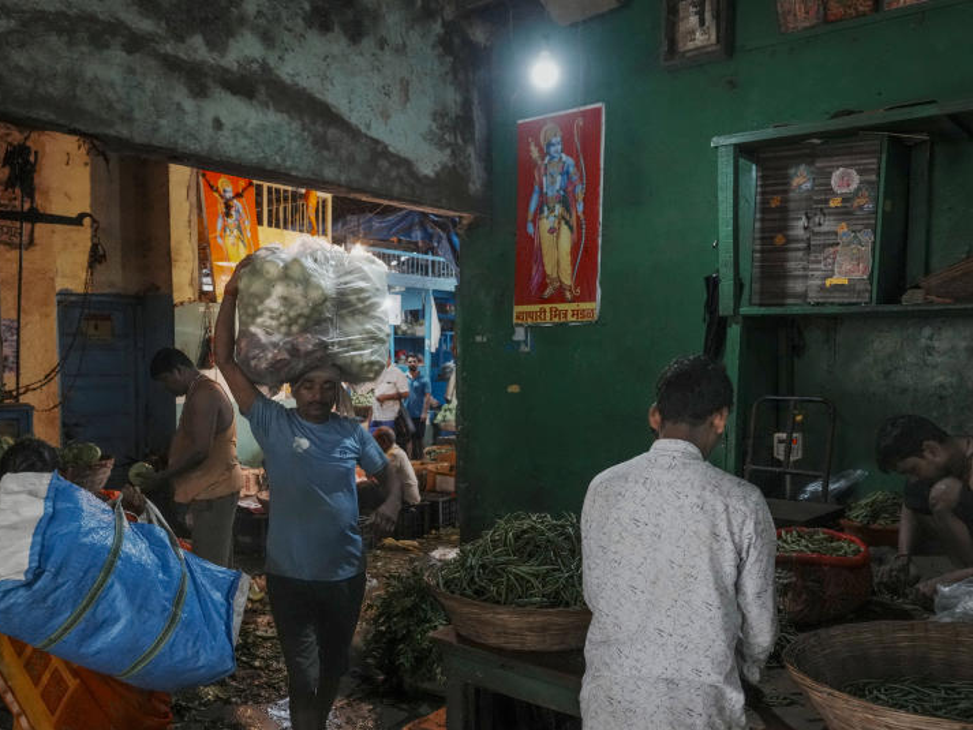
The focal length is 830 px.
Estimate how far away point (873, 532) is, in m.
4.816
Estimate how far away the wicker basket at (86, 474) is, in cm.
587.9
